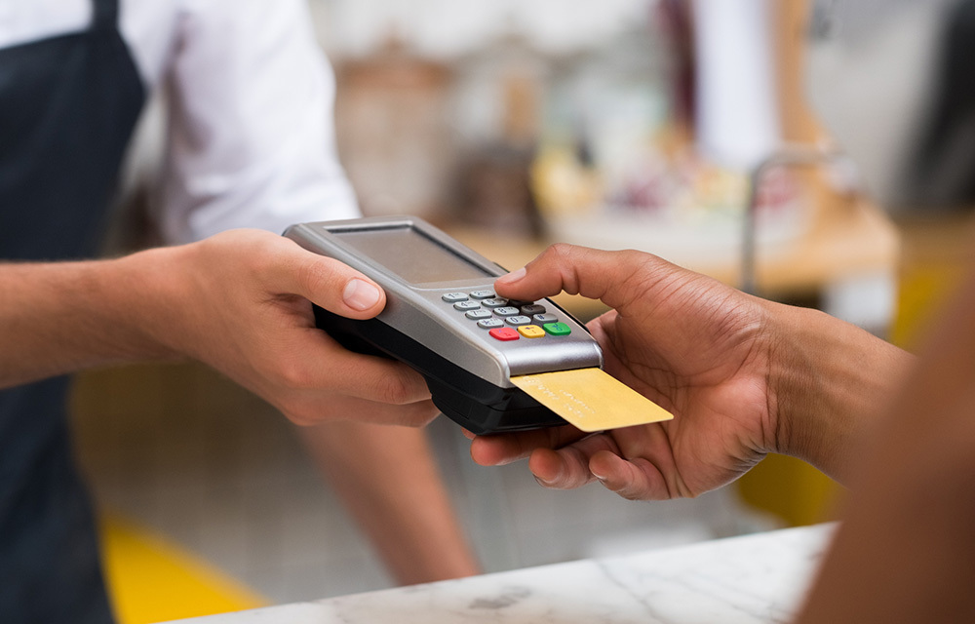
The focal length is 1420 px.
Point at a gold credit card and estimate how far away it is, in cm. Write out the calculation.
Position in the image: (591, 398)
Opposite edges: (511, 378), (671, 417)
Size in pixels = √((671 − 511)² + (417 − 378)²) = 165 px
Actual size ≈ 7.9 cm
Distance = focal length × actual size ÷ size in pixels = 1420 × 7.9 ÷ 165 = 68.0 cm
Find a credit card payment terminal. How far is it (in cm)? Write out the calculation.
Position in the image: (451, 322)
Opposite edges: (293, 225), (563, 421)
Size in pixels = √((563 − 293)² + (421 − 225)²) = 334 px
Actual size ≈ 17.4 cm
Distance = focal length × actual size ÷ size in pixels = 1420 × 17.4 ÷ 334 = 74.0 cm
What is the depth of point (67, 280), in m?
0.893
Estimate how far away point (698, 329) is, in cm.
79.1
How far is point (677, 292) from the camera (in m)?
0.791
